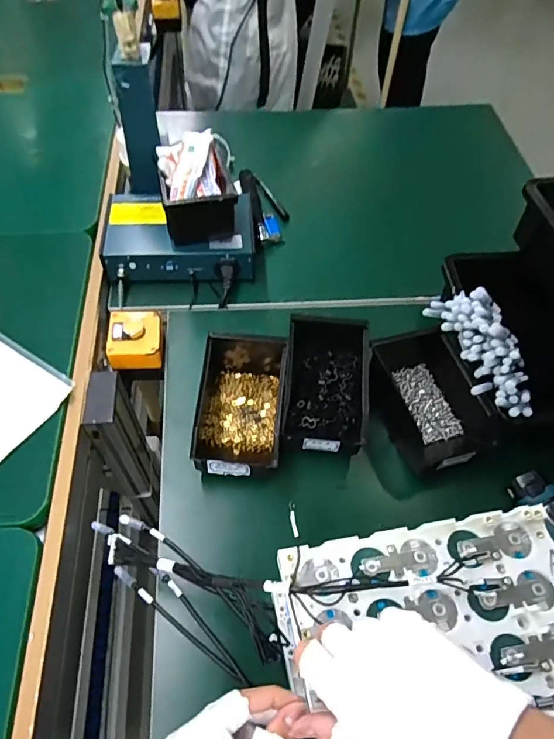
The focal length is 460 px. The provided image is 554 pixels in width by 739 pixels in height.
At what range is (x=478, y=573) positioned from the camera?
14.34 inches

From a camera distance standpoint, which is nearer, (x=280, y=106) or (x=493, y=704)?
(x=493, y=704)

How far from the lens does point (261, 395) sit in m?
0.627

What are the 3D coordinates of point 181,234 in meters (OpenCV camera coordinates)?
(-0.143, -0.193, 0.721)

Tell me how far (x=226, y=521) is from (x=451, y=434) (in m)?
0.310

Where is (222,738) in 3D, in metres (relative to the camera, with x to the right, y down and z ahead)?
(-0.035, 0.240, 0.268)

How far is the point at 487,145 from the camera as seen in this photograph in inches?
44.11

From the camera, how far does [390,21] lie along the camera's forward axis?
182.6cm

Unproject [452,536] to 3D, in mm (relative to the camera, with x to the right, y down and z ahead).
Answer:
(150, 145, 388)

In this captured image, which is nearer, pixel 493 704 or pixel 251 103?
pixel 493 704

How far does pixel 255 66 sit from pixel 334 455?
1.195 meters

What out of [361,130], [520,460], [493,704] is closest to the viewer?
[493,704]

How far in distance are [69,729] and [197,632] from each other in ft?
1.315

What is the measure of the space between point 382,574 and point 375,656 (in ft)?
0.312

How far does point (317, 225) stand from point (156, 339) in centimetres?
91.9

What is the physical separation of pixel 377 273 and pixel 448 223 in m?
0.239

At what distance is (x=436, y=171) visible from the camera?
48.31 inches

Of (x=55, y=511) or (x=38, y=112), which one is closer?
(x=55, y=511)

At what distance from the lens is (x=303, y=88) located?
1.867 m

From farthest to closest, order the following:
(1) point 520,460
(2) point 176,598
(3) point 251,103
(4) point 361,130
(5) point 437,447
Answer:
1. (3) point 251,103
2. (4) point 361,130
3. (5) point 437,447
4. (1) point 520,460
5. (2) point 176,598

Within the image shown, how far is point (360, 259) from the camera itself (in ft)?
4.747

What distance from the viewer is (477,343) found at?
0.560 m

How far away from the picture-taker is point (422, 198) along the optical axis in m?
1.289
